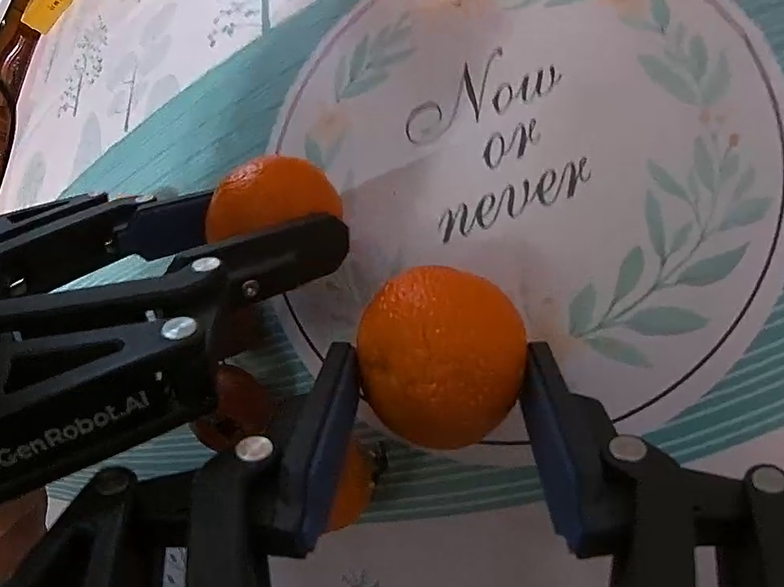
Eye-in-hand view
Input: Starting above the round orange citrus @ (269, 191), does the gripper need to move left in the image to reach the small orange fruit @ (438, 335)?
Output: no
Input: When handing tools across in bottom-to-top image order, which of the round orange citrus or the small orange fruit @ (438, 335) passes over first?
Output: the small orange fruit
Input: Suppose a straight sweep across the picture passes the round orange citrus and then the small orange fruit @ (438, 335). Does it end on the left or right side?
Output: right
